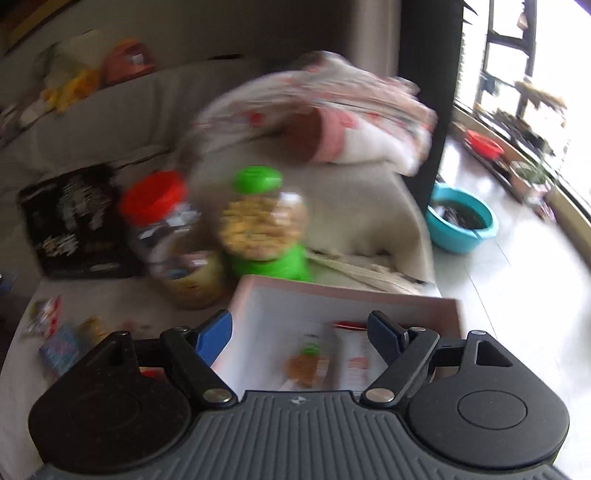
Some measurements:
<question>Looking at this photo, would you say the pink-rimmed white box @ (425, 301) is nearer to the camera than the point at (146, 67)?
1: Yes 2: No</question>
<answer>1</answer>
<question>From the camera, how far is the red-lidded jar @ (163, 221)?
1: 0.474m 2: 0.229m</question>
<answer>2</answer>
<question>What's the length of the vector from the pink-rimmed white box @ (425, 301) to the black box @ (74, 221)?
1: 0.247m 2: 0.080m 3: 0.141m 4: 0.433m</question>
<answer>4</answer>
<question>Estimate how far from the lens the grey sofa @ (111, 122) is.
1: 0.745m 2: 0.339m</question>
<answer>1</answer>
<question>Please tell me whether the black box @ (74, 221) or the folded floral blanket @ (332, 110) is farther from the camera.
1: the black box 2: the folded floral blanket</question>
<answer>1</answer>
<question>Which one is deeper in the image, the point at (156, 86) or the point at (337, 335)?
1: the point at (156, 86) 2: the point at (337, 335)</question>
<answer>1</answer>
